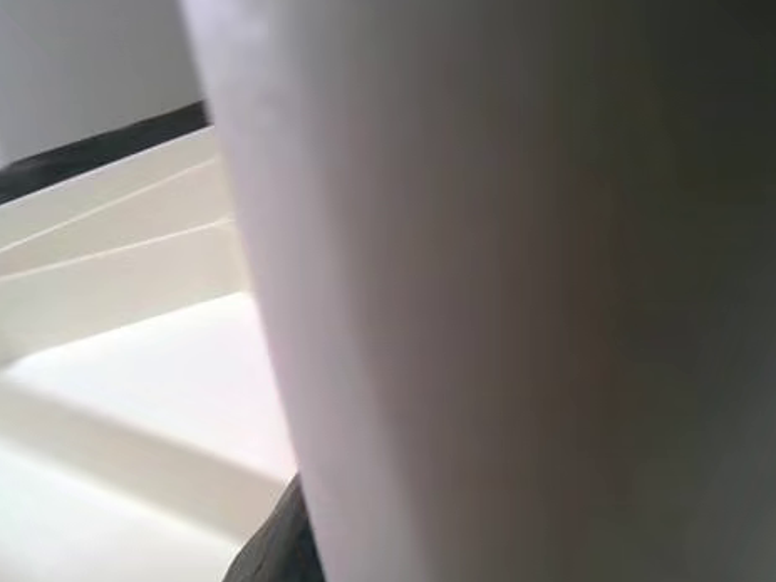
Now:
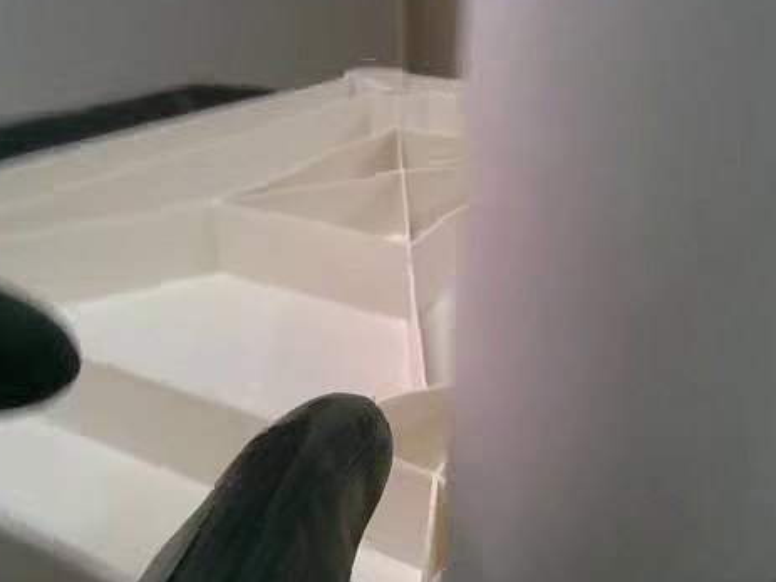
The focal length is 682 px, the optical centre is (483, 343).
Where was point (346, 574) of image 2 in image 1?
on the gripper
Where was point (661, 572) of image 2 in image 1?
out of view
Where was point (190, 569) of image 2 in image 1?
on the gripper
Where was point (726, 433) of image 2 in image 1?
out of view
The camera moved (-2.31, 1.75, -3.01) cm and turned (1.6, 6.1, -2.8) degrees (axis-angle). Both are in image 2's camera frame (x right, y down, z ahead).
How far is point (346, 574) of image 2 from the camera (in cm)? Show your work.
In image 1: it moves with the camera, so can't triangulate
Depth ≈ 7.1 cm
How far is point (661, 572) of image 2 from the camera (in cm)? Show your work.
In image 1: out of view, so can't triangulate
Depth ≈ 6.1 cm
